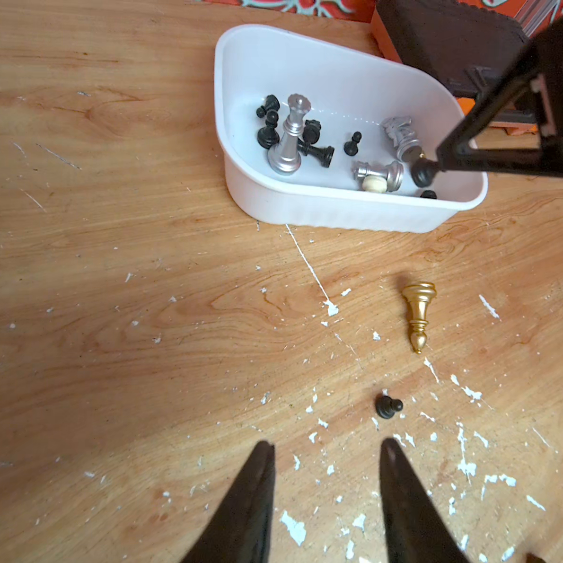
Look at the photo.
The straight-line distance between the gripper tips and the dark pawn at pixel x=309, y=150 is 27.2 centimetres.
Lining the jaws up with the white rounded plastic storage box at pixel x=359, y=89 requires a translation of 3.6 centimetres to the right and 9.9 centimetres up.
The lateral offset of the small black pawn at pixel x=388, y=405 from the gripper fingertips is 4.7 centimetres to the right.
